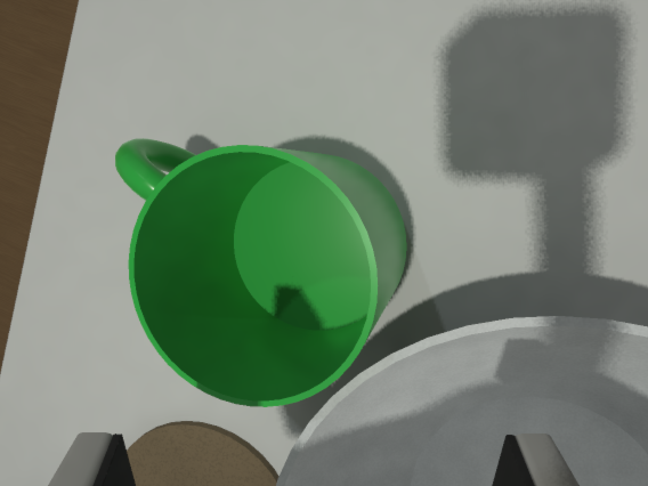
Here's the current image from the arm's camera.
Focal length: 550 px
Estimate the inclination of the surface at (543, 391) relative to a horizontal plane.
46 degrees
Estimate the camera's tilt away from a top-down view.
16 degrees
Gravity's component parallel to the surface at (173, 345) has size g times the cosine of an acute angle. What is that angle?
0 degrees
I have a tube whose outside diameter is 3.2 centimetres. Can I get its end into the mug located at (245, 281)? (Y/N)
Y
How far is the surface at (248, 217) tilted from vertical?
90 degrees
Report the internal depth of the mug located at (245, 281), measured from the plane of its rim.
7.1 centimetres
